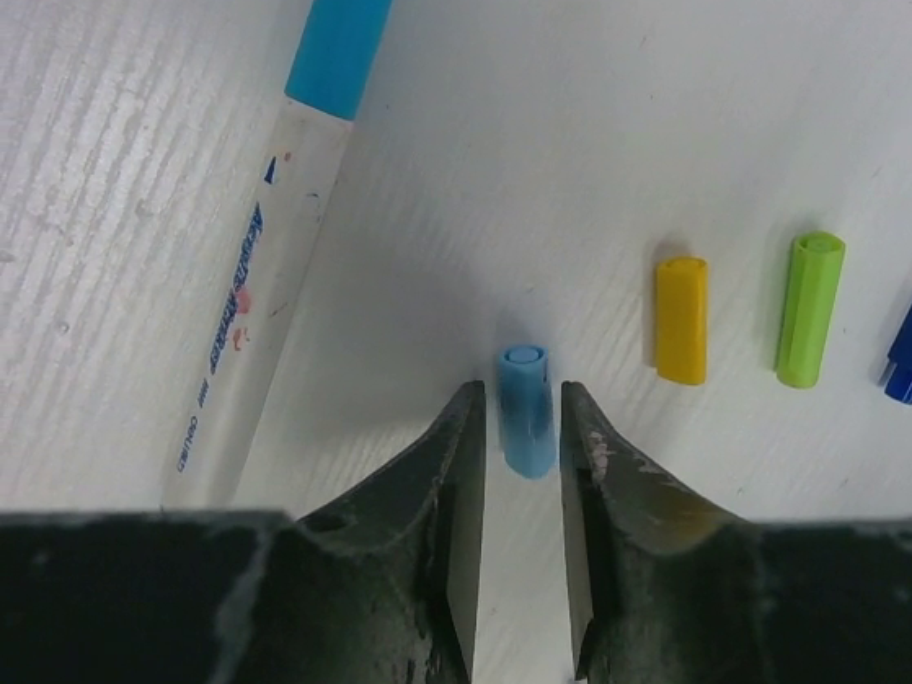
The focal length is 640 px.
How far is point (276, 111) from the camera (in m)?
0.116
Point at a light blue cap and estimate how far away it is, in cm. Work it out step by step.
Location: (524, 421)
Opposite edges: (521, 344), (531, 478)
Size in pixels = √((531 − 521)² + (478 − 344)²) = 134 px
Actual size ≈ 3.3 cm
Distance = focal length × actual size / size in pixels = 640 × 3.3 / 134 = 15.8 cm
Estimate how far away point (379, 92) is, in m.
0.121
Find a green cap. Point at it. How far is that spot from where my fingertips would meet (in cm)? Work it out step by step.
Where the fingertips would meet: at (521, 396), depth ≈ 14.9 cm
Green cap: at (810, 309), depth ≈ 16.7 cm
Forward = object depth − fingertip depth = 16.7 − 14.9 = 1.8 cm
Right of the fingertips ≈ 7.5 cm
Down from the fingertips ≈ -2.0 cm
Straight-line distance = √(forward² + right² + down²) = √(1.8² + 7.5² + (-2.0)²) = 8.0 cm
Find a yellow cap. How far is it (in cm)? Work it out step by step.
Location: (682, 322)
Opposite edges: (681, 255), (681, 382)
Size in pixels = 382 − 255 = 127 px
Actual size ≈ 3.2 cm
Distance = focal length × actual size / size in pixels = 640 × 3.2 / 127 = 16.1 cm
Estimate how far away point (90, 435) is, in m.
0.123
